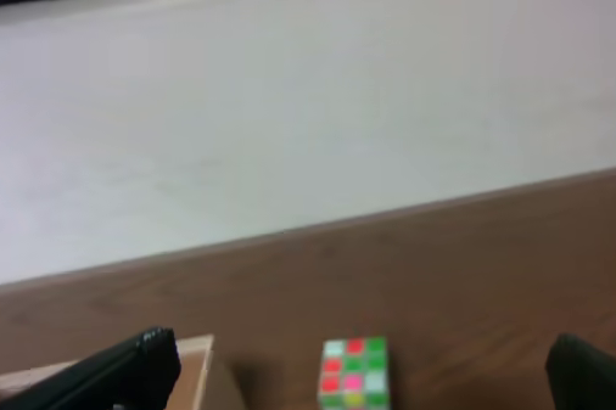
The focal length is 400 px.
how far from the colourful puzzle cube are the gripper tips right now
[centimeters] 26.1 cm
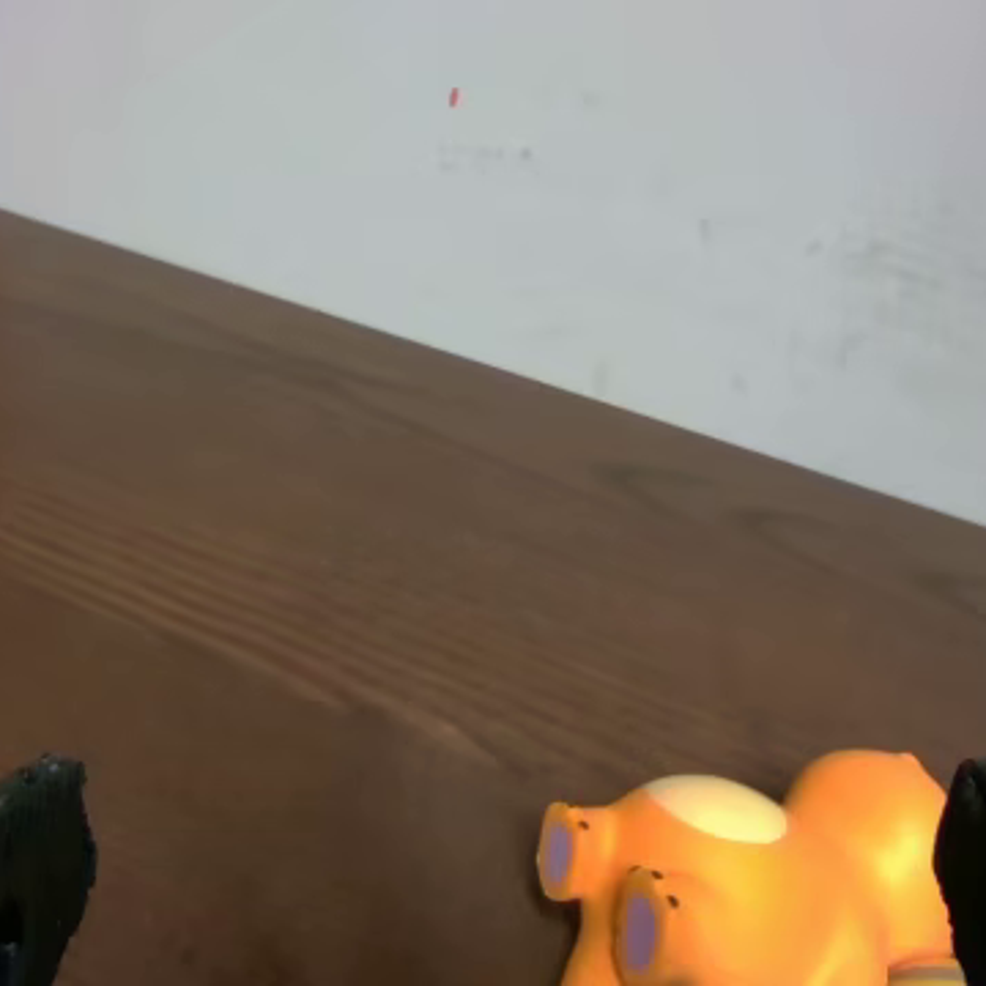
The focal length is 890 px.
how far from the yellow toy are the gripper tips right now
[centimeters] 15.4 cm
